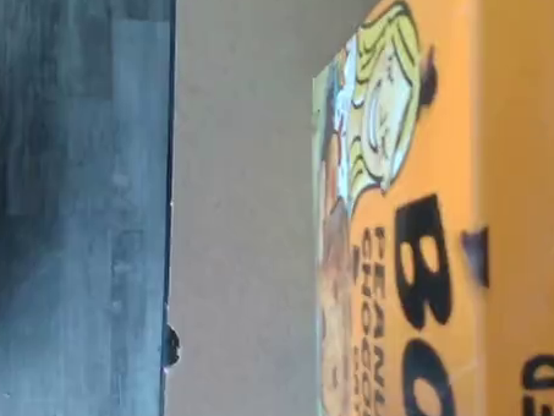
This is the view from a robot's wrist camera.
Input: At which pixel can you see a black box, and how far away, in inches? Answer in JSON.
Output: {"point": null, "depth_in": null}
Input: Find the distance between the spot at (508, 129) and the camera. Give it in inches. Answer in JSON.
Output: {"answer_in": 3.8}
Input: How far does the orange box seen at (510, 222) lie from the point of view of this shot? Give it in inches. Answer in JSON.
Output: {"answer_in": 3.7}
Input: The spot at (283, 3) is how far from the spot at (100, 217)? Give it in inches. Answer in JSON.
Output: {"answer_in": 29.2}
